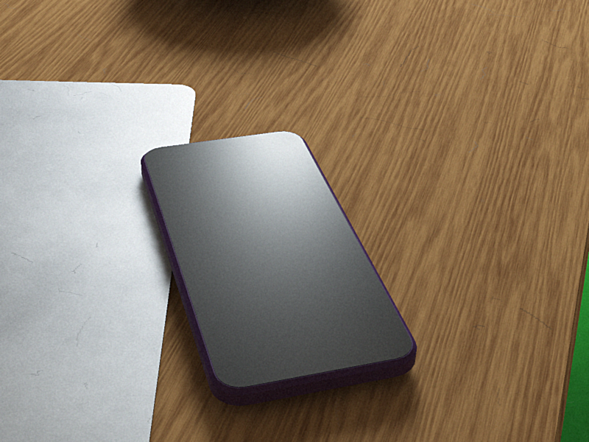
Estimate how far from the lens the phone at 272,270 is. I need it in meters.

0.407 m

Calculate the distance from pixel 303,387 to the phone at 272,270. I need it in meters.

0.057 m

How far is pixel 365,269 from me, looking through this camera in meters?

0.409 m

